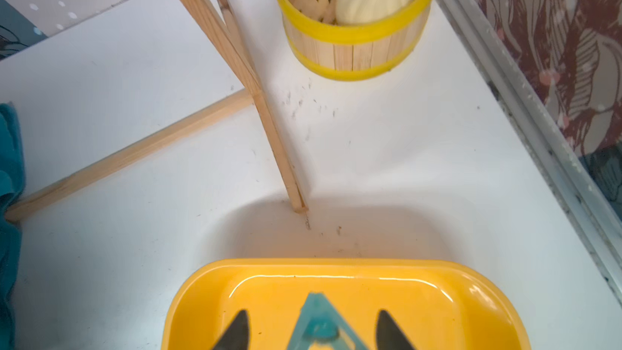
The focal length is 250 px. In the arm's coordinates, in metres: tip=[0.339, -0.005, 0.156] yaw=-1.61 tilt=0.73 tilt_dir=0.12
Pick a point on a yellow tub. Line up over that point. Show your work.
Yellow tub: pixel (338, 265)
Where the gripper would land: (332, 279)
Gap right in the picture ≈ 0.007 m
Gap up in the picture ≈ 0.014 m
Picture right, in the arm's axes = (cos(yaw), sin(yaw)) = (cos(-1.61), sin(-1.61)) = (-0.039, -0.999)
Picture up, in the arm's axes = (-sin(yaw), cos(yaw)) = (0.999, -0.039)
Move = gap right * picture right + gap up * picture up = 0.007 * (-0.039, -0.999) + 0.014 * (0.999, -0.039) = (0.014, -0.008) m
Target = tip + move = (0.339, -0.005) + (0.014, -0.008) = (0.353, -0.013) m
Length of the move = sqrt(0.014^2 + (-0.008)^2) = 0.016 m
Lined up already (within 0.02 m)? 0.016 < 0.02, so yes
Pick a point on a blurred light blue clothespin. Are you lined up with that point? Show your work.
Blurred light blue clothespin: pixel (315, 324)
Where the gripper would land: (332, 279)
Gap right in the picture ≈ -0.017 m
Gap up in the picture ≈ -0.036 m
Picture right, in the arm's axes = (cos(yaw), sin(yaw)) = (cos(-1.61), sin(-1.61)) = (-0.039, -0.999)
Picture up, in the arm's axes = (-sin(yaw), cos(yaw)) = (0.999, -0.039)
Move = gap right * picture right + gap up * picture up = -0.017 * (-0.039, -0.999) + (-0.036) * (0.999, -0.039) = (-0.035, 0.018) m
Target = tip + move = (0.339, -0.005) + (-0.035, 0.018) = (0.304, 0.013) m
Length of the move = sqrt((-0.035)^2 + 0.018^2) = 0.039 m
Lined up (within 0.02 m)? 0.039 >= 0.02, so no
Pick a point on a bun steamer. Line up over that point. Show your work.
Bun steamer: pixel (357, 36)
Where the gripper would land: (332, 279)
Gap right in the picture ≈ 0.028 m
Gap up in the picture ≈ 0.197 m
Picture right, in the arm's axes = (cos(yaw), sin(yaw)) = (cos(-1.61), sin(-1.61)) = (-0.039, -0.999)
Picture up, in the arm's axes = (-sin(yaw), cos(yaw)) = (0.999, -0.039)
Move = gap right * picture right + gap up * picture up = 0.028 * (-0.039, -0.999) + 0.197 * (0.999, -0.039) = (0.196, -0.036) m
Target = tip + move = (0.339, -0.005) + (0.196, -0.036) = (0.535, -0.041) m
Length of the move = sqrt(0.196^2 + (-0.036)^2) = 0.199 m
Lined up already (within 0.02 m)? 0.199 >= 0.02, so no
